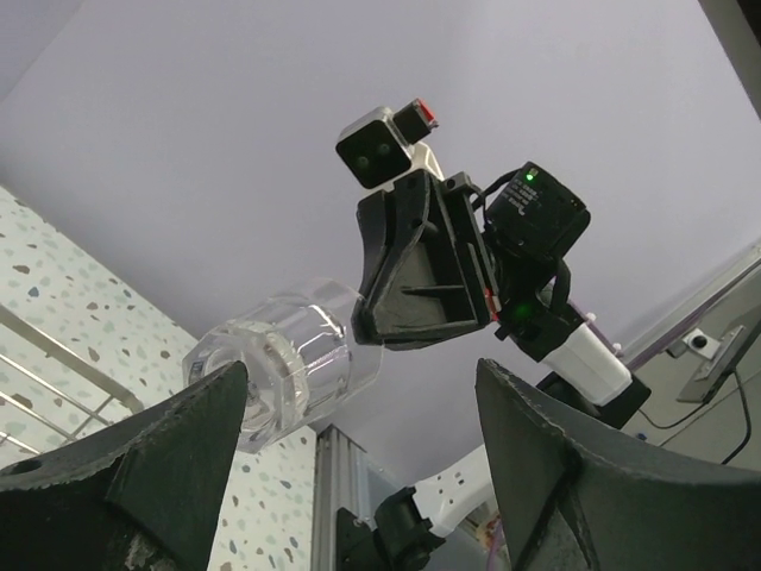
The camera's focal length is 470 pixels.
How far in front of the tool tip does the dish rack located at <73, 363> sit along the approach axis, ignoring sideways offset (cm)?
around 13.5 centimeters

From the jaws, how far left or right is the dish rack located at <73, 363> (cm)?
left 25.9 centimeters

